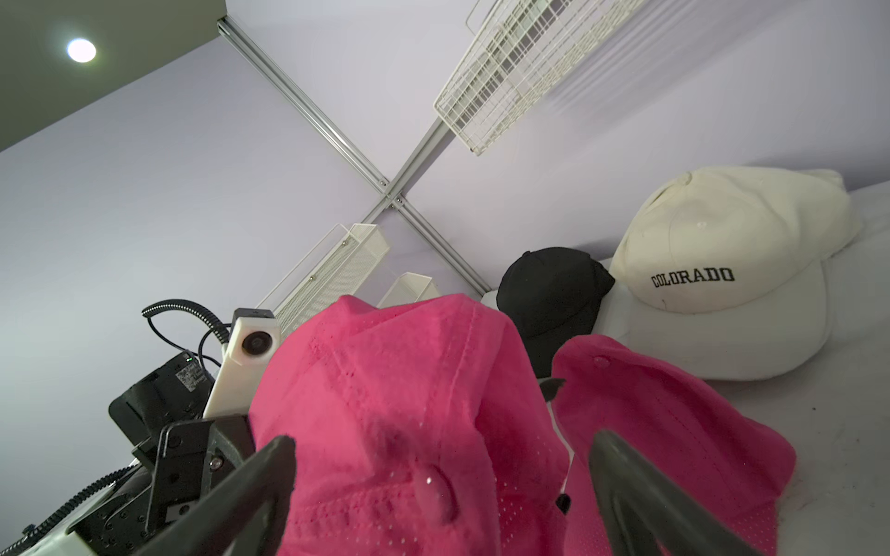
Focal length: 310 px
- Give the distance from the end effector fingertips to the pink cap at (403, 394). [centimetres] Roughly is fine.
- Looks like 2 cm.
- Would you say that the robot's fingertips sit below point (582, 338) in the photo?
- Yes.
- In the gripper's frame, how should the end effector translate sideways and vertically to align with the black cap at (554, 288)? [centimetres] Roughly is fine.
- You'd move 18 cm to the right and 16 cm down.
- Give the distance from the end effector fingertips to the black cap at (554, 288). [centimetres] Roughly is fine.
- Looks like 45 cm.
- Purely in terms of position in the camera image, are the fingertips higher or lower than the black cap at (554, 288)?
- The fingertips are lower in the camera image.
